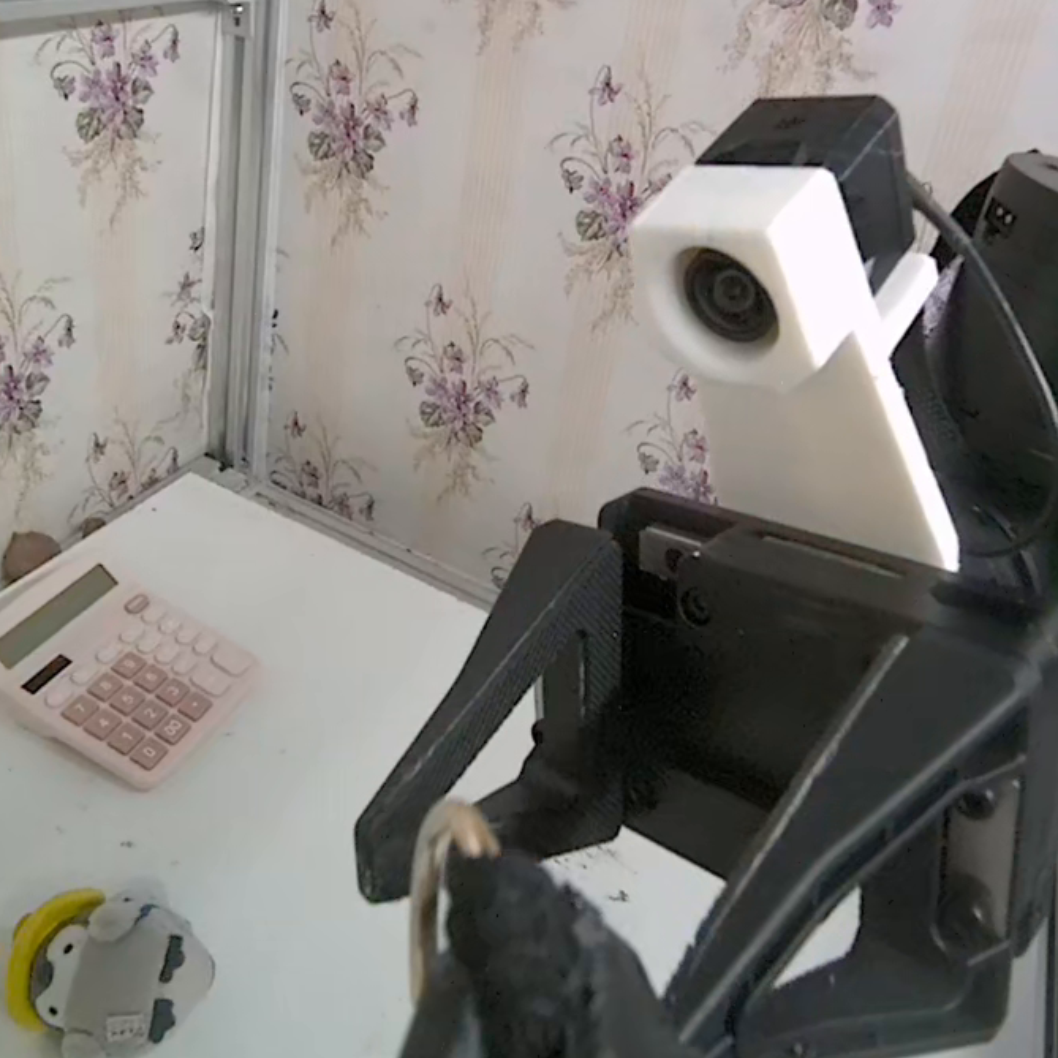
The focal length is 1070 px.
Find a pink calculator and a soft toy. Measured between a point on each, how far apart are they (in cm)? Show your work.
Pink calculator: at (109, 668), depth ≈ 67.6 cm
Soft toy: at (109, 965), depth ≈ 47.5 cm
Difference in the image plane ≈ 11.0 cm
Depth difference = 67.6 - 47.5 = 20.1 cm
Distance = sqrt(difference in the image plane^2 + depth difference^2) = sqrt(11.0^2 + 20.1^2) = 22.9 cm
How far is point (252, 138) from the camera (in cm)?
86.3
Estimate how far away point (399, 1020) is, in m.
0.54
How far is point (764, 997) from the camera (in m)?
0.16
